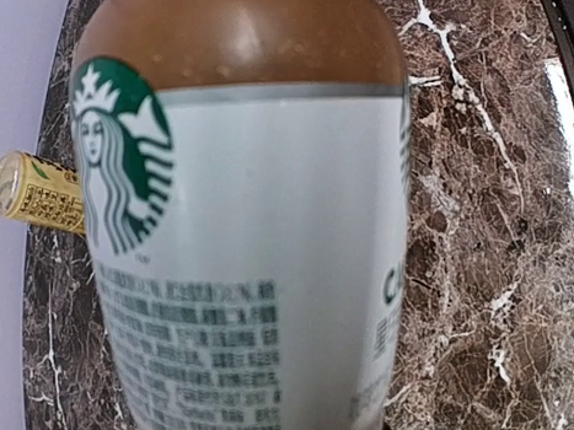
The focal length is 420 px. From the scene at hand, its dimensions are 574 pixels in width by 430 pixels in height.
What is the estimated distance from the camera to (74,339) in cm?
47.5

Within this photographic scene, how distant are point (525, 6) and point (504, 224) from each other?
0.194 m

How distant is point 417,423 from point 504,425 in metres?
0.069

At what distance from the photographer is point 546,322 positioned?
262mm

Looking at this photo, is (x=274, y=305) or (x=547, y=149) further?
(x=547, y=149)

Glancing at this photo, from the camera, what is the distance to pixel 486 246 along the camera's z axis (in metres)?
0.293

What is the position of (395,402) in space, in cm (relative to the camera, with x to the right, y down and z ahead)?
(8.6, 14.6, 30.2)

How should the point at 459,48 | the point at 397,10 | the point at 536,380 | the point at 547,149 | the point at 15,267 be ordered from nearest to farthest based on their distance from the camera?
1. the point at 536,380
2. the point at 547,149
3. the point at 459,48
4. the point at 397,10
5. the point at 15,267

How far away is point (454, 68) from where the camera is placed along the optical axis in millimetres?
325

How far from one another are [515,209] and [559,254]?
0.049 m

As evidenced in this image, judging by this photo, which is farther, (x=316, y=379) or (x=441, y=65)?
(x=441, y=65)

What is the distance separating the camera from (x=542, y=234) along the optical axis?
27.5 centimetres

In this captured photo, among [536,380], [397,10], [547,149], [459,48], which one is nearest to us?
[536,380]

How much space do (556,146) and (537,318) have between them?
0.130 m

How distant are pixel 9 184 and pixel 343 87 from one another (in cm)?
35.2

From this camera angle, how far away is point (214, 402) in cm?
4.4

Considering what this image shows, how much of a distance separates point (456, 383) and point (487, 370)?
0.083 feet

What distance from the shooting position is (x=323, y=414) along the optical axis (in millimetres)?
47

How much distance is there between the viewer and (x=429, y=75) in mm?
334

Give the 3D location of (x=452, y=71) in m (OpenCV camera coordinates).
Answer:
(0.142, -0.119, 0.325)

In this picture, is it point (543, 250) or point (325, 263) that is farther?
point (543, 250)

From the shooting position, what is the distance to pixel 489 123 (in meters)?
0.306

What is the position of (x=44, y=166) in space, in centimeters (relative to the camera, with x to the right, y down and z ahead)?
(-21.4, -4.2, 32.9)
